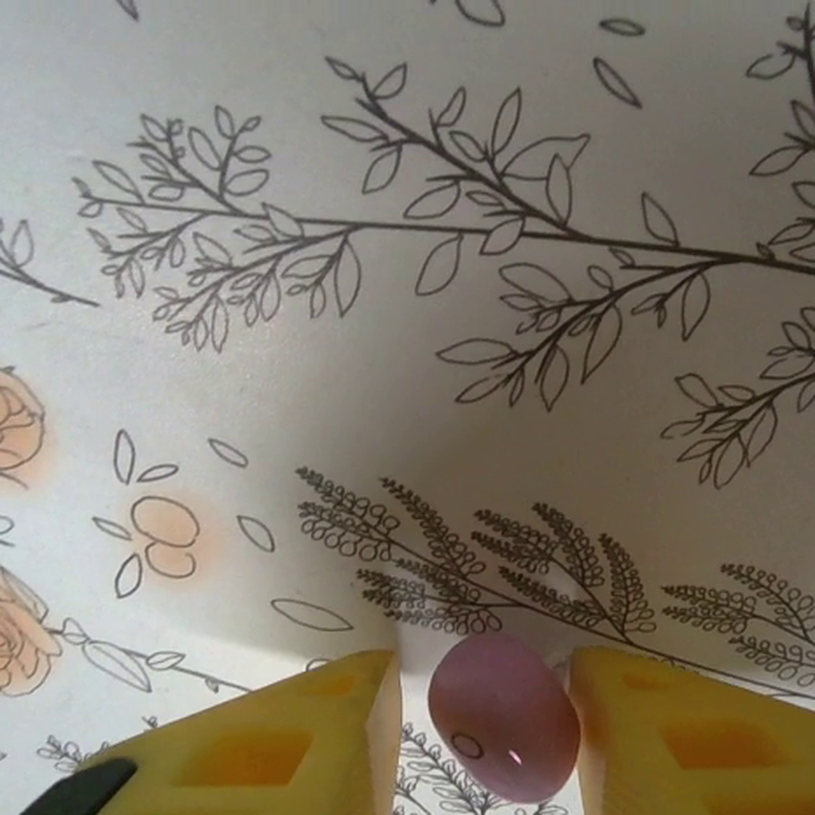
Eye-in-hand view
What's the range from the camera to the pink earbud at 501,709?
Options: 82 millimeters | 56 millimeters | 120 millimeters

82 millimeters

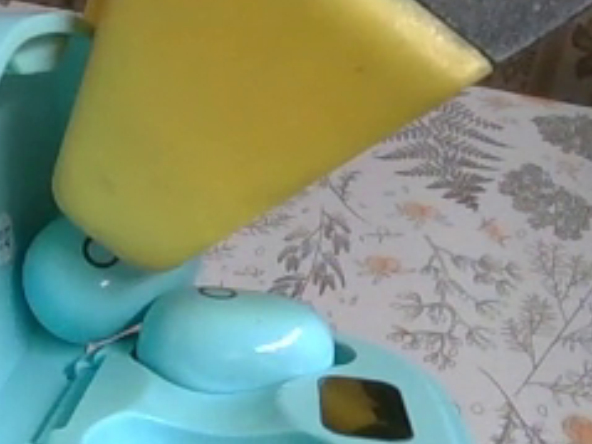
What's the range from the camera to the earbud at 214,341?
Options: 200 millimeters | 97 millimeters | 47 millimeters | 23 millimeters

97 millimeters

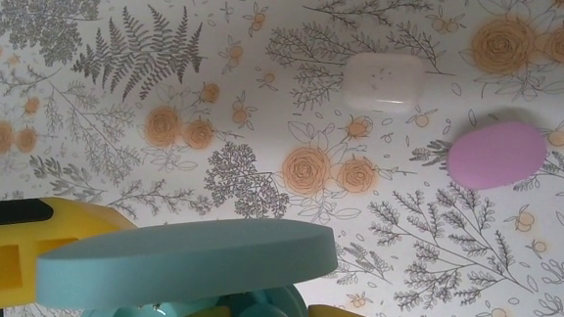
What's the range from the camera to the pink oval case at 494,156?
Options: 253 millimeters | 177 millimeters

253 millimeters

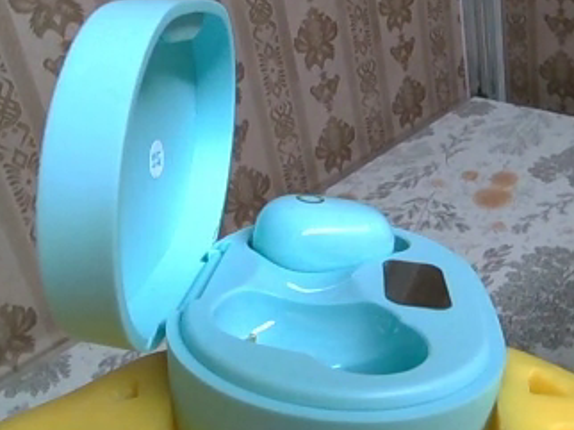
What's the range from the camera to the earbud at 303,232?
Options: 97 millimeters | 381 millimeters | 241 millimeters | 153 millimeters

97 millimeters

